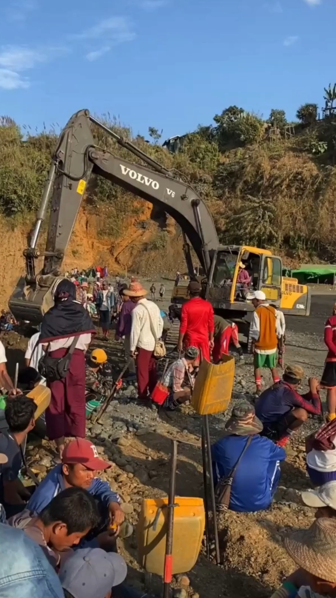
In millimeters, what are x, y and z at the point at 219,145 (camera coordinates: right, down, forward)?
(3311, -9878, 33910)

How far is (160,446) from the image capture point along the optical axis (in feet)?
19.5

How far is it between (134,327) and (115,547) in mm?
3951

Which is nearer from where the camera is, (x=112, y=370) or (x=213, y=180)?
(x=112, y=370)

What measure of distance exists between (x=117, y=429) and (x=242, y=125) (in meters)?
29.6

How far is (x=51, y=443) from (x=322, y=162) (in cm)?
2635

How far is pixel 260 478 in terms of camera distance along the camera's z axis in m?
4.18

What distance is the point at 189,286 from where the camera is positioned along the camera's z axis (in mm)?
7629

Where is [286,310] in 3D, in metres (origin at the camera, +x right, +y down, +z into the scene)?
(2.83, 0.28, 12.45)

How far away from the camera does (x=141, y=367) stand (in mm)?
7141

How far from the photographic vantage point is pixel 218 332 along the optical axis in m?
8.81

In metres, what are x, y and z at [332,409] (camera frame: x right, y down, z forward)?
(2.09, 1.41, 6.61)

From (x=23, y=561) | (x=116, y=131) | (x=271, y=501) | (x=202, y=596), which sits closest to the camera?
(x=23, y=561)

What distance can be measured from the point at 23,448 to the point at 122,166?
6.23 meters

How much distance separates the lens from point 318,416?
676 cm

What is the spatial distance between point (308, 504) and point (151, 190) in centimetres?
767

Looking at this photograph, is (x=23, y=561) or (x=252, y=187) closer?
(x=23, y=561)

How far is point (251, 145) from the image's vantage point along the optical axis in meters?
31.9

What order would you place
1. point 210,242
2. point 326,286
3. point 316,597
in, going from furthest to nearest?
point 326,286, point 210,242, point 316,597

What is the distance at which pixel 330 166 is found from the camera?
2786cm

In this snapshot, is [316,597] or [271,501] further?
[271,501]

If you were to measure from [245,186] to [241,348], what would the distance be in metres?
20.0

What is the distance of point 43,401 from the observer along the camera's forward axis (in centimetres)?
458
